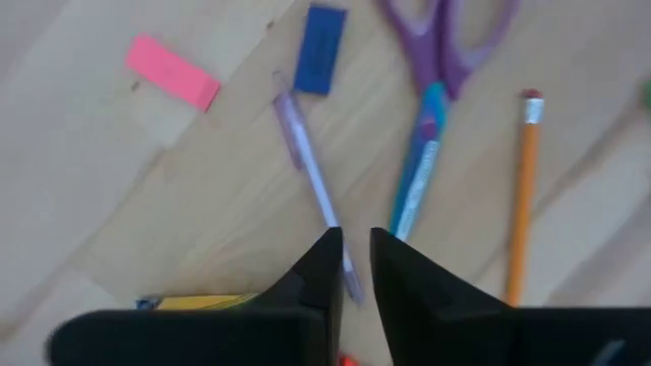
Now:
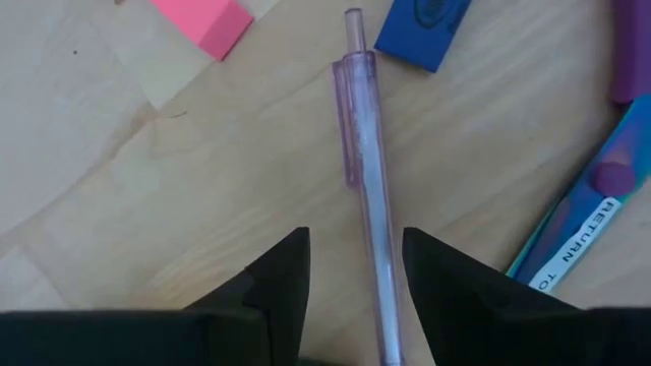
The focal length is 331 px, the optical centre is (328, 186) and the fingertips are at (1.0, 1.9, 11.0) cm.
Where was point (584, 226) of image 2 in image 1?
[425, 158]
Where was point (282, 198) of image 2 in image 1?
[255, 186]
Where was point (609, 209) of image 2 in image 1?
[434, 147]
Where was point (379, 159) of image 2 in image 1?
[310, 150]
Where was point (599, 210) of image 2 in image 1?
[430, 149]
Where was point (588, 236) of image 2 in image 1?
[428, 163]
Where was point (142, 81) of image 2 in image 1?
[156, 133]
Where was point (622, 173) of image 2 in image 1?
[433, 126]
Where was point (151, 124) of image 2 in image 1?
[164, 159]
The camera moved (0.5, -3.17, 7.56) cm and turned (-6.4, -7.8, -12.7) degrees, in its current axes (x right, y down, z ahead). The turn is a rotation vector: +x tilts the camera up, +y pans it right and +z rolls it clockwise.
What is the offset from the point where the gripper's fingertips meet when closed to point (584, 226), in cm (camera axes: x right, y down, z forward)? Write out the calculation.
Same point in image 1: (425, 158)
Lens distortion: small
Corrected for the turn = (425, 158) rotated by (6.4, 7.8, 12.7) degrees = (486, 147)
Disparity in x = 486 - 584 = -98 px
Pixels from centre = 486 - 328 = 158 px
Depth = (focal length * move right - pixels from centre * move ahead) / disparity = (331 * 0.5 - 158 * 7.56) / (-98) = (165.5 - 1194.48) / (-98) = -1028.98 / (-98) = 10.5 cm
Right of the camera: about 8.3 cm
Down from the camera: about 1.3 cm
From the fingertips = (right, down, depth) - fingertips = (8.3, 1.3, 10.5) - (1.0, 1.9, 11.0) = (7.3, -0.6, -0.5) cm
Would the fingertips close on that exact spot? no
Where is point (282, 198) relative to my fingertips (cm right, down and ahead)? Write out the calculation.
Same point in image 1: (255, 186)
Lens distortion: small
Corrected for the turn = (255, 186) rotated by (6.4, 7.8, 12.7) degrees = (306, 139)
Disparity in y = 139 - 198 = -59 px
Pixels from centre = 139 - 186 = -47 px
Depth = (focal length * move down - pixels from centre * move ahead) / disparity = (331 * (-3.17) - (-47) * 7.56) / (-59) = (-1049.27 - (-355.32)) / (-59) = -693.95 / (-59) = 11.8 cm
Right of the camera = (x - centre x) * depth / focal length = (282 - 328) * 11.8 / 331 = -1.6 cm
Down from the camera = (y - centre y) * depth / focal length = (198 - 186) * 11.8 / 331 = 0.4 cm
From the fingertips = (right, down, depth) - fingertips = (-1.6, 0.4, 11.8) - (1.0, 1.9, 11.0) = (-2.6, -1.5, 0.8) cm
Would the fingertips close on that exact spot? maybe
